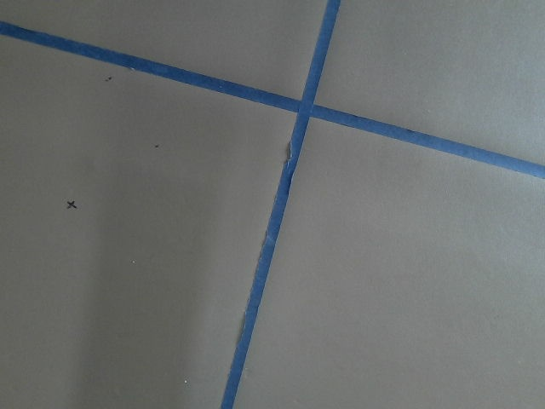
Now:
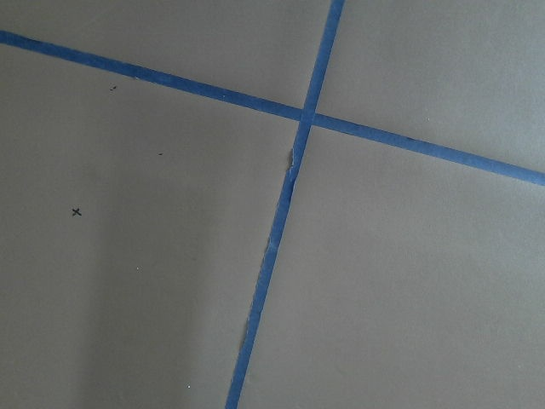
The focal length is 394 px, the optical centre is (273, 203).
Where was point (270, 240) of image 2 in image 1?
[268, 233]
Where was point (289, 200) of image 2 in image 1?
[287, 193]
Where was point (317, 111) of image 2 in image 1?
[315, 102]
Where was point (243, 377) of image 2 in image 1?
[241, 371]
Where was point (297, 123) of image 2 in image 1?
[295, 114]
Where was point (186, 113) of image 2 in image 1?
[183, 105]
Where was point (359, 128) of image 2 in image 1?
[358, 120]
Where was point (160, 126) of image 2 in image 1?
[156, 118]
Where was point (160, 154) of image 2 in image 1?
[156, 146]
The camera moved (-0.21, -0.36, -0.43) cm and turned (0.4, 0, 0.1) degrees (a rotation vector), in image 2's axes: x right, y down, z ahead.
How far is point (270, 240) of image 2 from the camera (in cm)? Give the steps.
Match in image 1: (268, 233)
Lens distortion: small
With the camera's turn undone = (268, 233) rotated by (-0.4, 0, -0.1) degrees = (268, 236)
Parallax in y = 236 - 240 = -4 px, too small to triangulate
Depth: about 33.5 cm
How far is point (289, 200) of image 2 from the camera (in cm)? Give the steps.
Match in image 1: (287, 193)
Lens distortion: small
With the camera's turn undone = (287, 193) rotated by (-0.4, 0, -0.1) degrees = (287, 196)
Parallax in y = 196 - 200 = -4 px, too small to triangulate
Depth: about 33.3 cm
